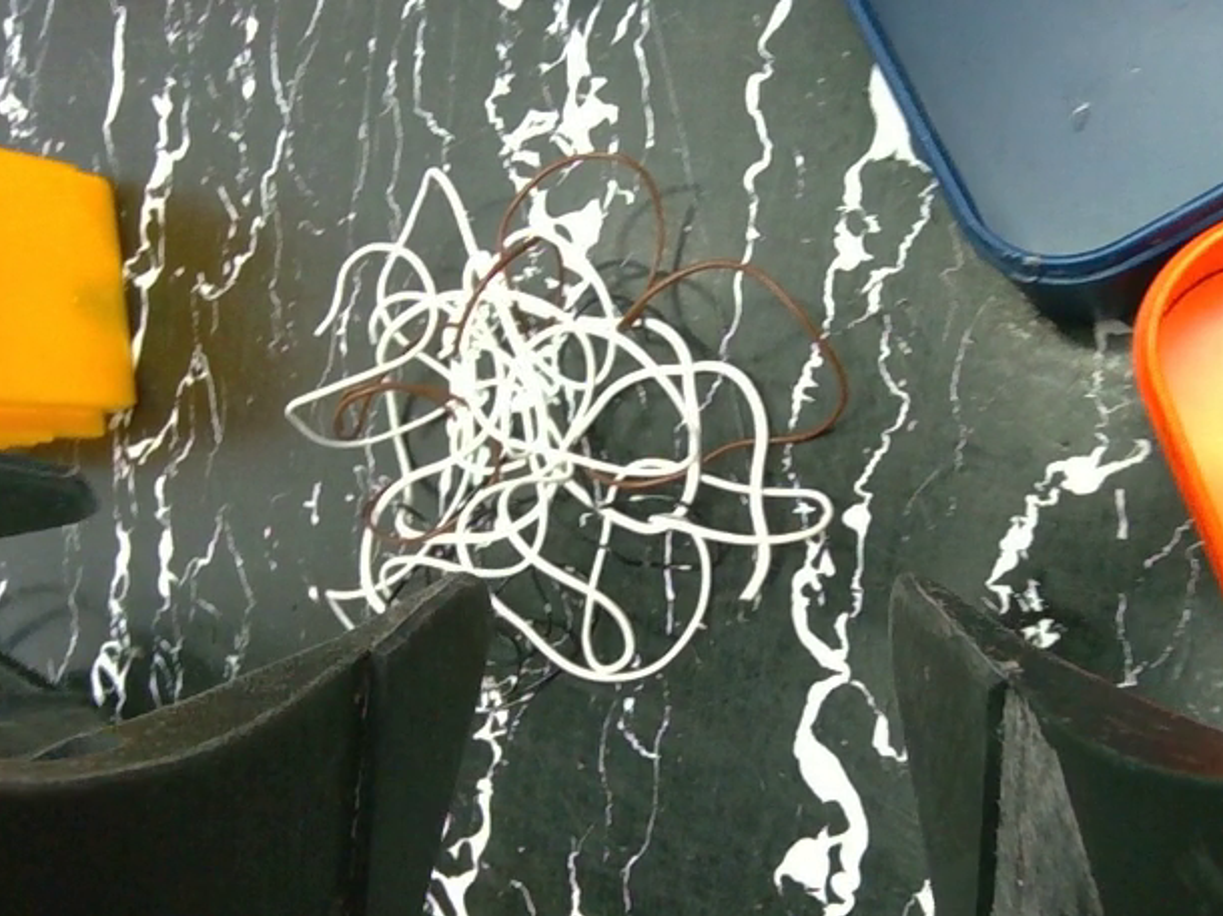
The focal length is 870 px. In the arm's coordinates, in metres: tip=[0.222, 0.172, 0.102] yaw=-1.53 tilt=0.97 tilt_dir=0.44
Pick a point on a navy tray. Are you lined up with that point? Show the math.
Navy tray: at (1181, 101)
Spot straight below the gripper: (865, 552)
Gap right in the picture ≈ 0.074 m
Gap up in the picture ≈ 0.101 m
Picture right, in the arm's axes = (cos(yaw), sin(yaw)) = (cos(-1.53), sin(-1.53)) = (0.041, -0.999)
Picture up, in the arm's axes = (-sin(yaw), cos(yaw)) = (0.999, 0.041)
Move = gap right × picture right + gap up × picture up = 0.074 × (0.041, -0.999) + 0.101 × (0.999, 0.041) = (0.104, -0.070) m
Goal = tip + move = (0.222, 0.172) + (0.104, -0.070) = (0.326, 0.102) m
Distance to move = √(0.104² + (-0.070)²) = 0.125 m
Lined up (within 0.02 m)? 0.125 ≥ 0.02, so no
